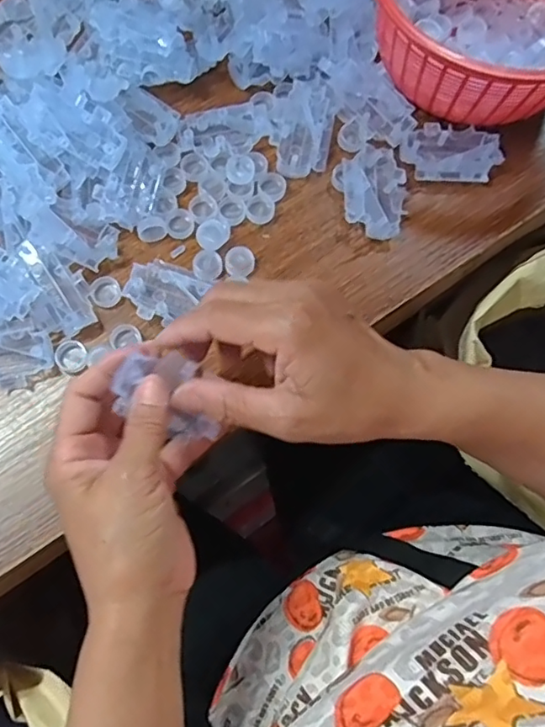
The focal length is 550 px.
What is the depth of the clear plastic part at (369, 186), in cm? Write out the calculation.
Opposite edges: (371, 144), (371, 239)
Physical size ≈ 6.7 cm
Apparent size = 239 − 144 = 95 px
Distance from the camera = focal length × physical size ÷ apparent size = 550 × 6.7 ÷ 95 = 38.8 cm
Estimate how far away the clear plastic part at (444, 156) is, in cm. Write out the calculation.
Opposite edges: (398, 150), (503, 154)
Physical size ≈ 7.6 cm
Apparent size = √((503 − 398)² + (154 − 150)²) = 105 px
Distance from the camera = focal length × physical size ÷ apparent size = 550 × 7.6 ÷ 105 = 39.8 cm
